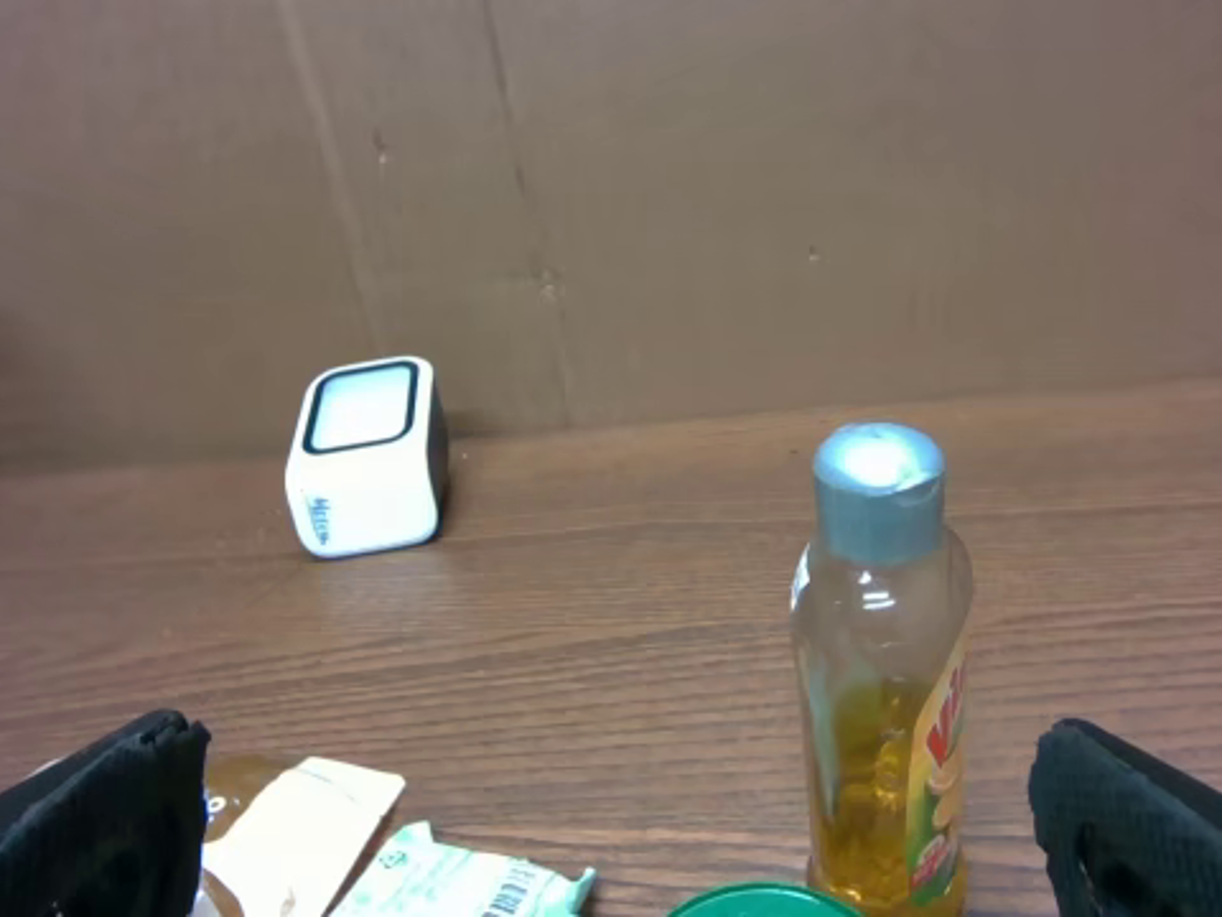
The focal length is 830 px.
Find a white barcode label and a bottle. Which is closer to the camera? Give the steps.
White barcode label: at (520, 880), depth ≈ 27.0 cm
Bottle: at (882, 576), depth ≈ 19.8 cm
Depths: 19.8 < 27.0
Answer: bottle
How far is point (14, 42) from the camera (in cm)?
59.3
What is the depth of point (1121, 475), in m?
0.473
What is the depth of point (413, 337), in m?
0.646
